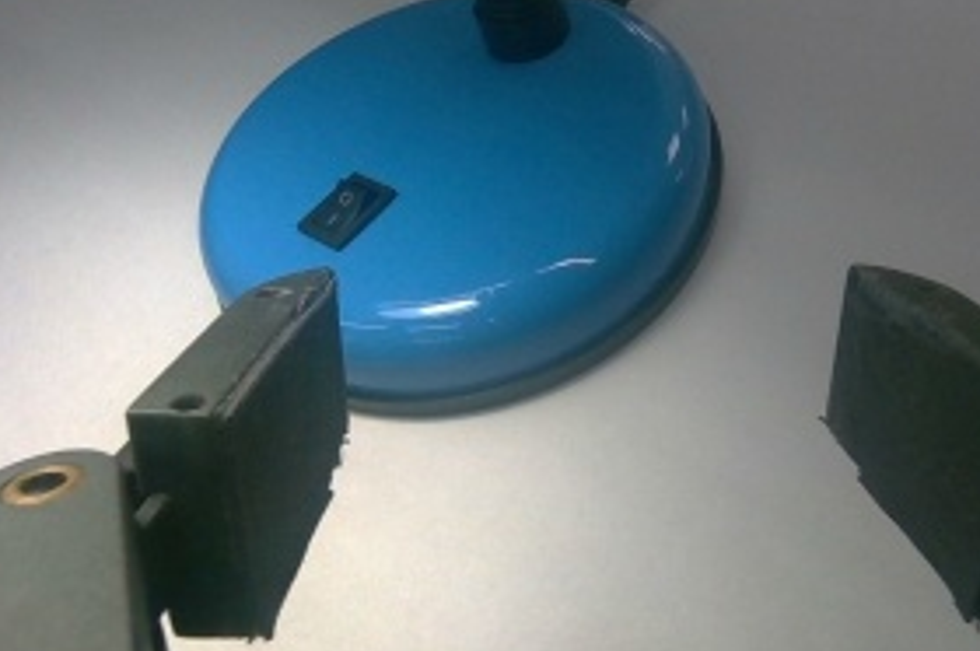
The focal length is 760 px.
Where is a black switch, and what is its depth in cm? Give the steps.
Position in the image: (358, 201)
Edge pixels: (319, 239), (375, 182)
Apparent size = √((375 − 319)² + (239 − 182)²) = 80 px
Physical size ≈ 2.0 cm
Distance = focal length × physical size ÷ apparent size = 760 × 2.0 ÷ 80 = 19.0 cm
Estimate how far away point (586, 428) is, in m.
0.166
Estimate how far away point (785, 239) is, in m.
0.185
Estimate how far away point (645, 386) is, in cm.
16.9
